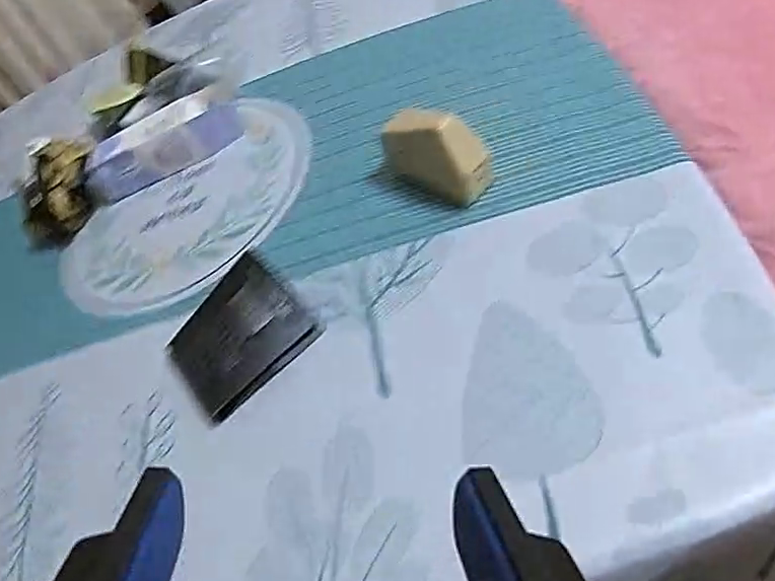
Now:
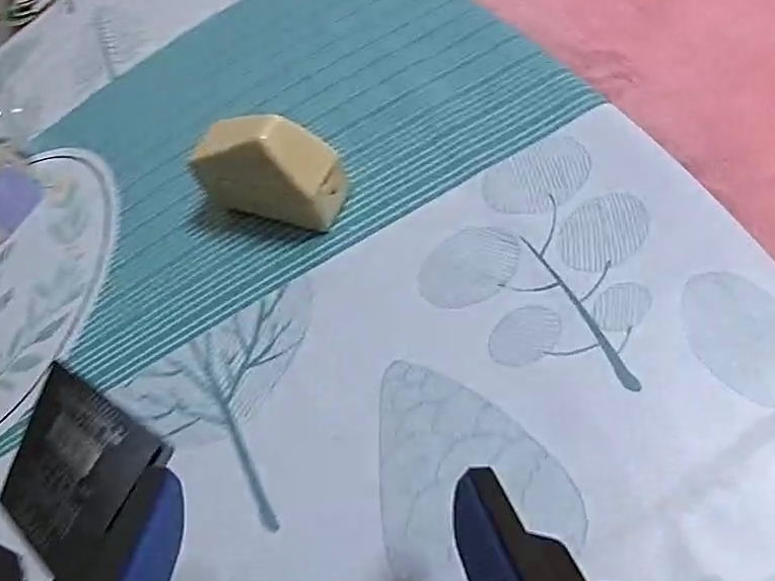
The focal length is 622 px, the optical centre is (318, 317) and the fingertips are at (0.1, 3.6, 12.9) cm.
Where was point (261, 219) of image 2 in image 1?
[424, 187]
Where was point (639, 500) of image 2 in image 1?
[641, 429]
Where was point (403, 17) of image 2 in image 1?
[562, 61]
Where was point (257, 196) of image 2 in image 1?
[424, 169]
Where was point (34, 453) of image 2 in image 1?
[212, 313]
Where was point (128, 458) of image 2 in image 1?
[287, 329]
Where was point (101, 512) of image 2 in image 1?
[259, 363]
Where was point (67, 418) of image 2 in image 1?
[249, 290]
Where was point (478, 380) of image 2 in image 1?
[551, 326]
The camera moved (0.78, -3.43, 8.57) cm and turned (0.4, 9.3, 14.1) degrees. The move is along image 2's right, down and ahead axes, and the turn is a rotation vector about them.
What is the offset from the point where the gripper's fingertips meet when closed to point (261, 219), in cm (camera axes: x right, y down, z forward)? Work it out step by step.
Same point in image 1: (424, 187)
Lens distortion: too large to triangulate
Estimated depth ≈ 25.9 cm
Right of the camera = (x - centre x) * depth / focal length = (261 - 318) * 25.9 / 622 = -2.4 cm
Down from the camera = (y - centre y) * depth / focal length = (219 - 317) * 25.9 / 622 = -4.1 cm
From the fingertips = (right, down, depth) - fingertips = (-2.4, -4.1, 25.9) - (0.1, 3.6, 12.9) = (-2.5, -7.7, 13.0) cm
If I closed now, would that point be between the fingertips? no
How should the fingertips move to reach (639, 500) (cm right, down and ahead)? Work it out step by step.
Same point in image 1: (641, 429)
Lens distortion: too large to triangulate
Estimated depth ≈ 15.3 cm
Right of the camera ≈ 9.0 cm
Down from the camera ≈ 5.2 cm
From the fingertips = (right, down, depth) - fingertips = (9.0, 5.2, 15.3) - (0.1, 3.6, 12.9) = (8.9, 1.6, 2.4) cm
If I closed now, would that point be between the fingertips? no
